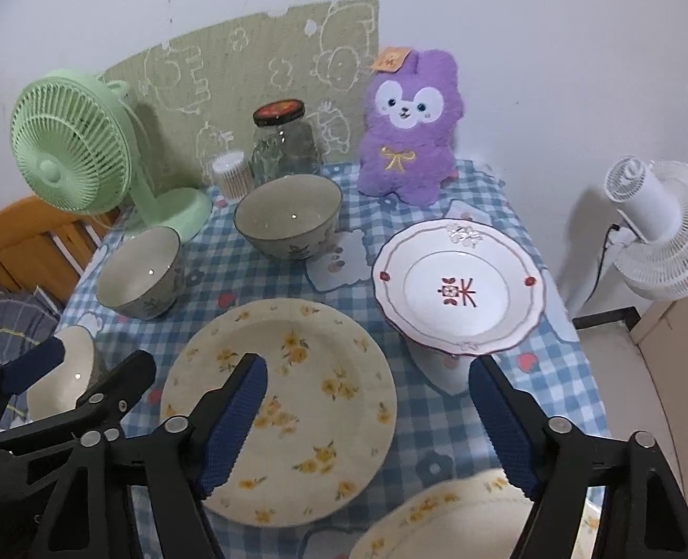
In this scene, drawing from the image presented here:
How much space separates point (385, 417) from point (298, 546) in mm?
132

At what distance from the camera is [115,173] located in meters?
0.30

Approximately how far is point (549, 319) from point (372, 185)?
0.29 metres

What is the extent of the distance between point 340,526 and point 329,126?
0.52 m

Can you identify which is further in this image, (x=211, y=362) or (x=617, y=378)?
(x=617, y=378)

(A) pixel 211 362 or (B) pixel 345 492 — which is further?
(A) pixel 211 362

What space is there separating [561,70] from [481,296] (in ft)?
1.40

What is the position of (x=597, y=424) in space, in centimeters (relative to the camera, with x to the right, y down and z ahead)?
(23.2, 13.7, 20.8)

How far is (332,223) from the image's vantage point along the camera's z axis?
0.34 m

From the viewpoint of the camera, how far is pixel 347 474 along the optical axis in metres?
0.20

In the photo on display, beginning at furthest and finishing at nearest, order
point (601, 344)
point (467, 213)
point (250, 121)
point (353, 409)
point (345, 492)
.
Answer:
point (601, 344) → point (250, 121) → point (467, 213) → point (353, 409) → point (345, 492)

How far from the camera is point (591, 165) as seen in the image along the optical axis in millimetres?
494

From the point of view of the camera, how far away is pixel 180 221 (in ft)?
1.49

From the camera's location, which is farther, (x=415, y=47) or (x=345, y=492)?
(x=415, y=47)

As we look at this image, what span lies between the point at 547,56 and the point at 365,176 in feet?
1.22

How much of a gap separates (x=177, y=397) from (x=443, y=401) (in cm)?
23.7

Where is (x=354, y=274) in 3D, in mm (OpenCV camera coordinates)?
(12, -5, 365)

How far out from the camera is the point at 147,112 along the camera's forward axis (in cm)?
42.2

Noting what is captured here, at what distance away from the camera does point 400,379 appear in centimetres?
27.8

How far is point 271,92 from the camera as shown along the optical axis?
427 millimetres

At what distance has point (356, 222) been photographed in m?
0.42

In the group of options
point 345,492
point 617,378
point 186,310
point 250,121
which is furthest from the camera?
point 617,378

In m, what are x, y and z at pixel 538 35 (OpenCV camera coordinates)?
(0.293, -0.381, 0.326)
